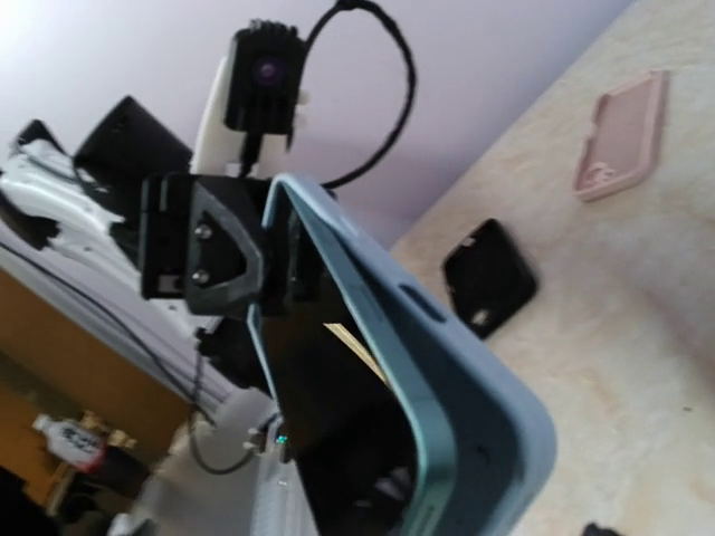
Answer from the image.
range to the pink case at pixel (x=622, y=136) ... 0.472 metres
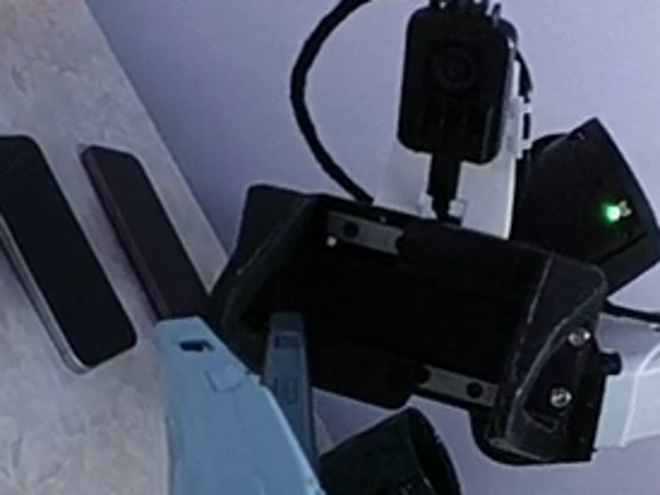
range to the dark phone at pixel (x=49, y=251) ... 0.457 metres
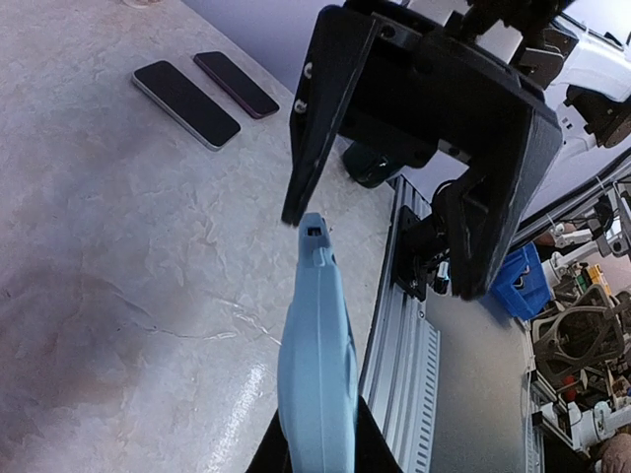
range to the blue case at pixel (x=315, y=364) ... 0.056 metres
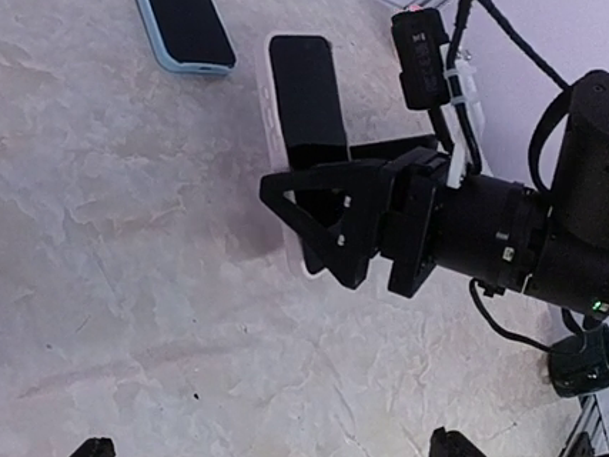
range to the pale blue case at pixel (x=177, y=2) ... 0.375 metres
